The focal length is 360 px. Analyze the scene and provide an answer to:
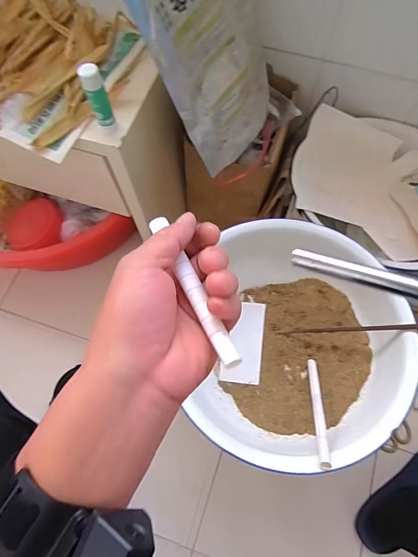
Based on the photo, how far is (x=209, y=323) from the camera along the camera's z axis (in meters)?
0.245

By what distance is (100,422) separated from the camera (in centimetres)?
20.7

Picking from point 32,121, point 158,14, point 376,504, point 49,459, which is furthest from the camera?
point 376,504

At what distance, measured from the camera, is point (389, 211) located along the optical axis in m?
0.686

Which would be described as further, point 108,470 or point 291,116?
point 291,116

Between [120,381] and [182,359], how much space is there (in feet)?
0.133

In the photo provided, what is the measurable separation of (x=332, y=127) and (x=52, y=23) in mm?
507

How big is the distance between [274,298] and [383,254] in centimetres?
19.5

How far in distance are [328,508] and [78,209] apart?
774 millimetres

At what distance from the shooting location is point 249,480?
73.5cm

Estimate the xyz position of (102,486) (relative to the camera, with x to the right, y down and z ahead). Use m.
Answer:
(-0.060, 0.118, 0.203)

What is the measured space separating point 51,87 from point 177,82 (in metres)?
0.184

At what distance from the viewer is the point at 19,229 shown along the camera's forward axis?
0.730 metres

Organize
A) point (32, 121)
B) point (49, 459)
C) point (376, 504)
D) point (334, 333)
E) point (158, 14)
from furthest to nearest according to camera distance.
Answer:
1. point (376, 504)
2. point (334, 333)
3. point (32, 121)
4. point (158, 14)
5. point (49, 459)

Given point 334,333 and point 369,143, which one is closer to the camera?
point 334,333

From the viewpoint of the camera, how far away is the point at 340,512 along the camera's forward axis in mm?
712

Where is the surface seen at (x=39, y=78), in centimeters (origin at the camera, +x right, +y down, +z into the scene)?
(-24.8, -29.1, 52.5)

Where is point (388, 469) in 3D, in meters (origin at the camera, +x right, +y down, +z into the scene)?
(0.360, 0.385, 0.724)

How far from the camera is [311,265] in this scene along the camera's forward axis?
20.9 centimetres

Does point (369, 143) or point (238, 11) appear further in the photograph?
point (369, 143)

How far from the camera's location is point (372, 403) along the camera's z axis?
20.56 inches

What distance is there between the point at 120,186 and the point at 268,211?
362mm

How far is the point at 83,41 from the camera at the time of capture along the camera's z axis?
0.530 metres
